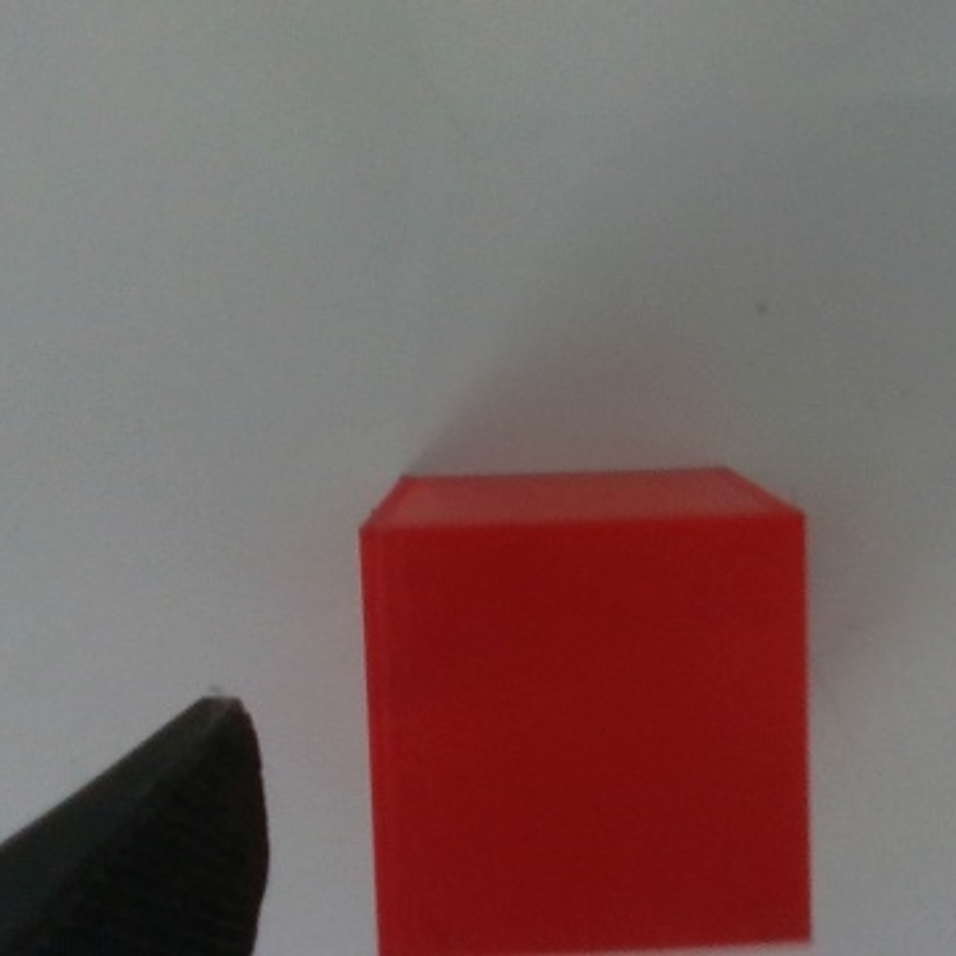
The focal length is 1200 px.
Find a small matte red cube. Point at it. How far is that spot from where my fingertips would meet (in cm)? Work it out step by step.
Where the fingertips would meet: at (630, 795), depth ≈ 11.9 cm
Small matte red cube: at (582, 598), depth ≈ 13.5 cm
Ahead = object depth − fingertip depth = 13.5 − 11.9 = 1.6 cm
Right of the fingertips ≈ -0.4 cm
Down from the fingertips ≈ -1.8 cm
Total distance = √(ahead² + right² + down²) = √(1.6² + (-0.4)² + (-1.8)²) = 2.4 cm
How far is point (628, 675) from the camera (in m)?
0.136
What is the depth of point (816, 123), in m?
0.172
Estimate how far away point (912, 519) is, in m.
0.181
